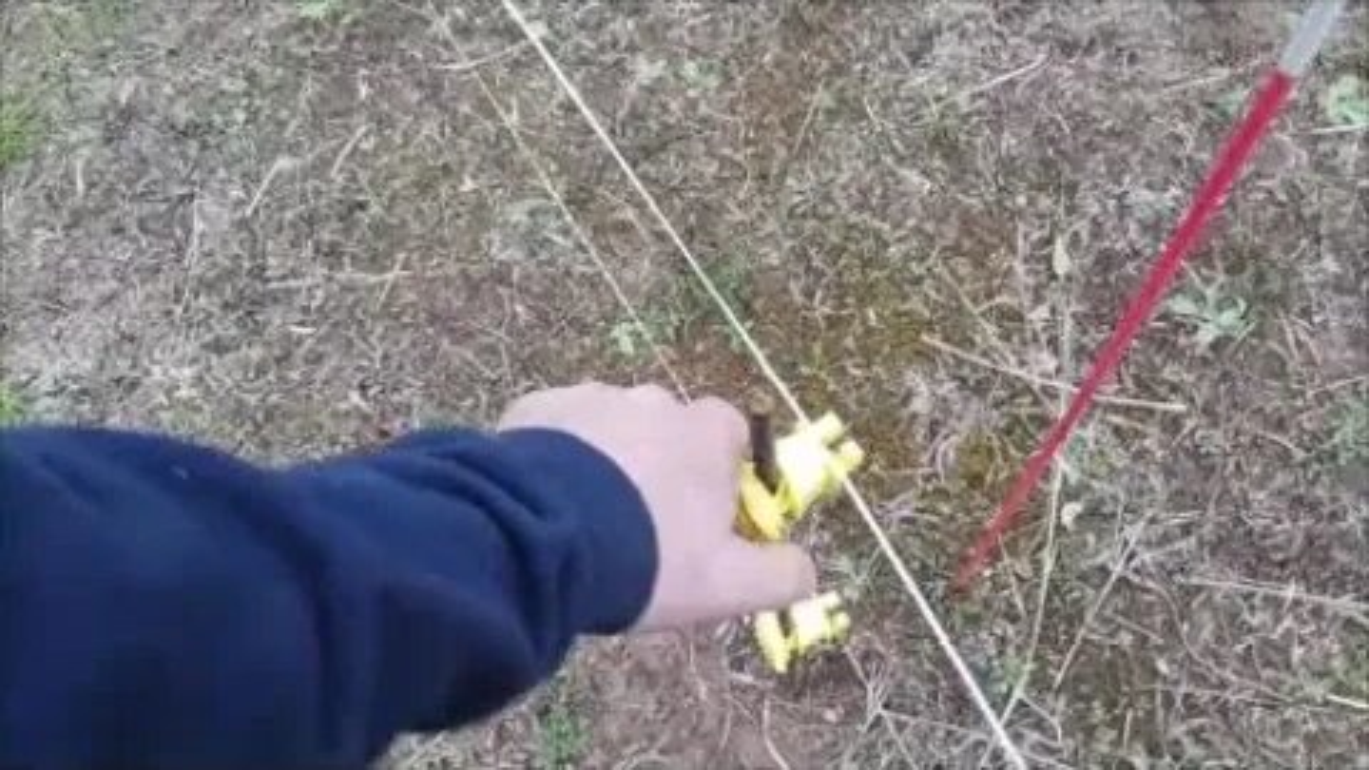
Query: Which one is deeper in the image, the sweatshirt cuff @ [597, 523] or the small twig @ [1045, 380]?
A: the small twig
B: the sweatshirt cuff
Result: A
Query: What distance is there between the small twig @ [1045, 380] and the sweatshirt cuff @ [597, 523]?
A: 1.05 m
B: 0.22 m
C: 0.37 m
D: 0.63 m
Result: D
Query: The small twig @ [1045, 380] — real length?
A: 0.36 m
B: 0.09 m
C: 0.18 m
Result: C
